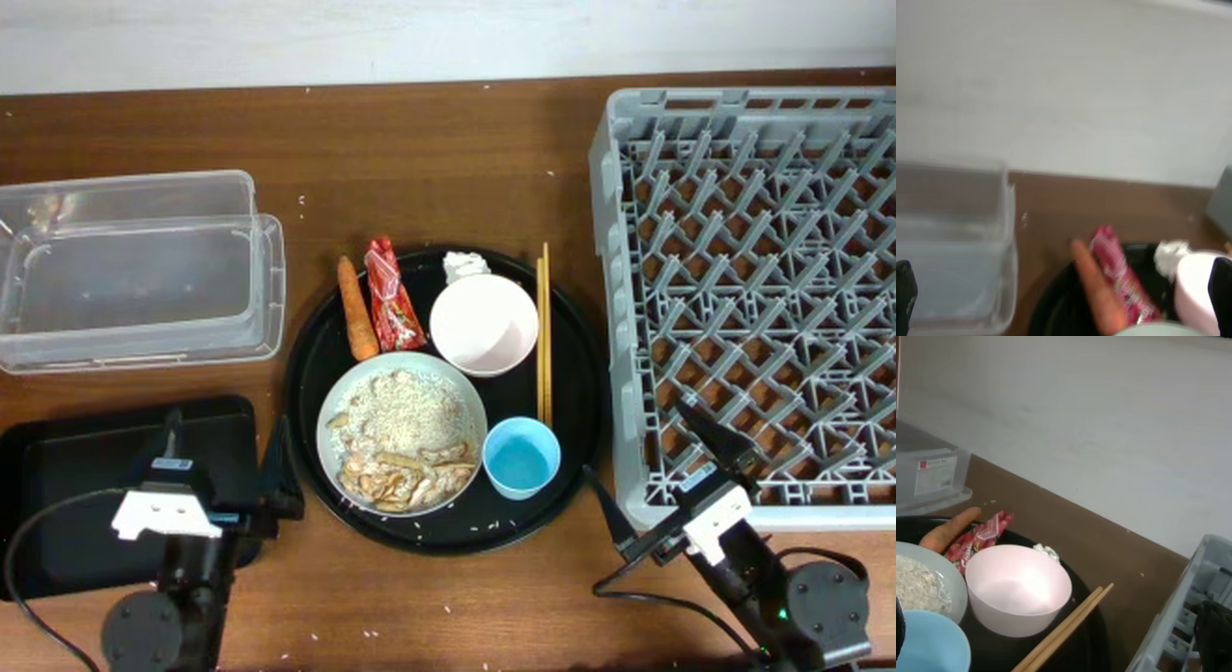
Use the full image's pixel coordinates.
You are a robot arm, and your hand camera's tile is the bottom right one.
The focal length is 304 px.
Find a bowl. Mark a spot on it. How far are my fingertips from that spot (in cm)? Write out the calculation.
Where the fingertips would meet: at (1044, 614), depth ≈ 9.5 cm
Bowl: at (1018, 587), depth ≈ 39.0 cm
Ahead = object depth - fingertip depth = 39.0 - 9.5 = 29.5 cm
Right of the fingertips ≈ -3.4 cm
Down from the fingertips ≈ 7.4 cm
Distance = √(ahead² + right² + down²) = √(29.5² + (-3.4)² + 7.4²) = 30.6 cm
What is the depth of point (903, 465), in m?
0.45
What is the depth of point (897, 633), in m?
0.09
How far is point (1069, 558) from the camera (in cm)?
49.9
